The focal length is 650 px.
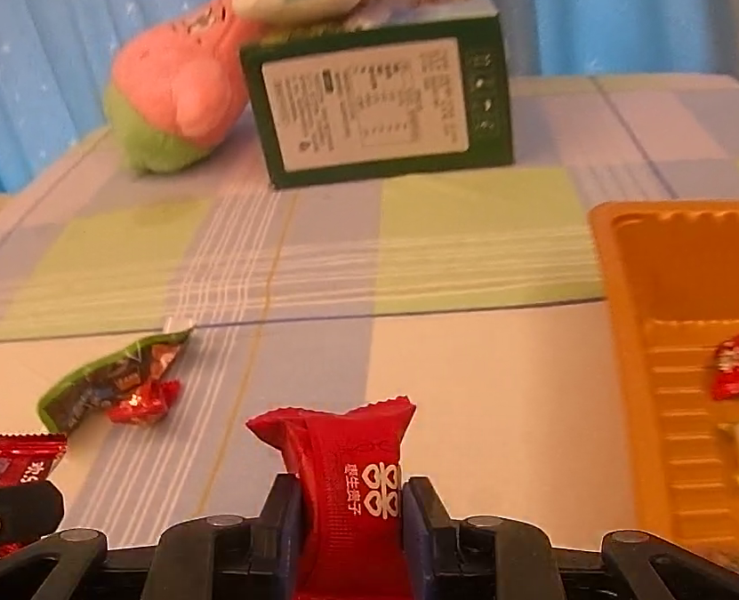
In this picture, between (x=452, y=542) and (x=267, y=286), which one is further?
(x=267, y=286)

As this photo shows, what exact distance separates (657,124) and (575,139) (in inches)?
3.52

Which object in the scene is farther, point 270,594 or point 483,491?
point 483,491

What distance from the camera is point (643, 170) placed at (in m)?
0.501

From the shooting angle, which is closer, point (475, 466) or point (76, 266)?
point (475, 466)

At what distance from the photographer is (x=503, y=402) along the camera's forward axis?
337 mm

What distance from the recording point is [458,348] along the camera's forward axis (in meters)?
0.374

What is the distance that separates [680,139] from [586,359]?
306mm

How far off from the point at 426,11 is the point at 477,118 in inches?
3.79

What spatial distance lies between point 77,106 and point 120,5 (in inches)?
11.42

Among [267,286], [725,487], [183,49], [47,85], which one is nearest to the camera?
[725,487]

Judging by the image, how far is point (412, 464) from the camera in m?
0.315

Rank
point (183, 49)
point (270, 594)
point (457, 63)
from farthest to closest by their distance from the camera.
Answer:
point (183, 49) > point (457, 63) > point (270, 594)

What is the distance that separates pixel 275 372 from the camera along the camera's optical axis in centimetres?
38.3

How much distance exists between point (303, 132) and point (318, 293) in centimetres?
16.6

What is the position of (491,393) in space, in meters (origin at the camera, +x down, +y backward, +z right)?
(0.048, -0.343, 0.064)

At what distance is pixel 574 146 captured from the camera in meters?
0.552

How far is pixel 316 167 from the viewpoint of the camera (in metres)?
0.548

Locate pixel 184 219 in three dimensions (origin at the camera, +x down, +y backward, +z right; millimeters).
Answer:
(-70, -552, -157)

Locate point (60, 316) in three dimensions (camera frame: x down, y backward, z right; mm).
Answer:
(11, -467, -233)

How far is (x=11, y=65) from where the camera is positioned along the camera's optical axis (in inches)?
44.91

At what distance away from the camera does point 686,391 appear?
316 mm

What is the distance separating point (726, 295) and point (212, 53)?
19.41 inches
